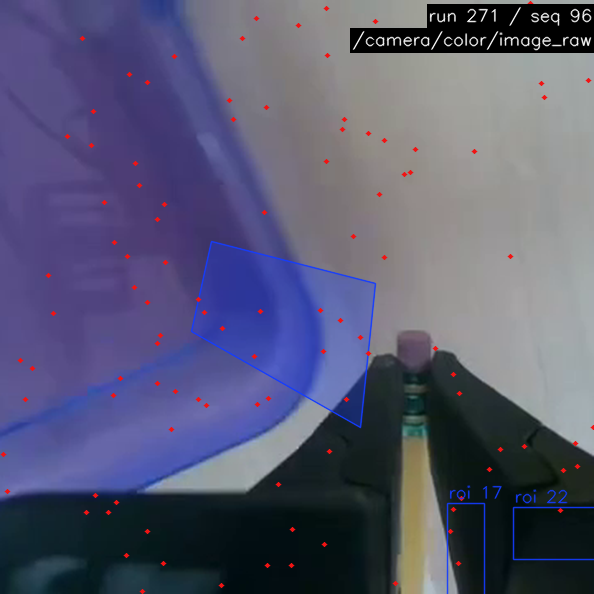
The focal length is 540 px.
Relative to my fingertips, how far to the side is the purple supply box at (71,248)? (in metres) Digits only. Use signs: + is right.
-0.074
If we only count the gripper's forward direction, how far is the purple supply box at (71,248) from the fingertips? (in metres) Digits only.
0.020
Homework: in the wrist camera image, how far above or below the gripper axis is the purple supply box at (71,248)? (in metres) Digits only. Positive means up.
0.024
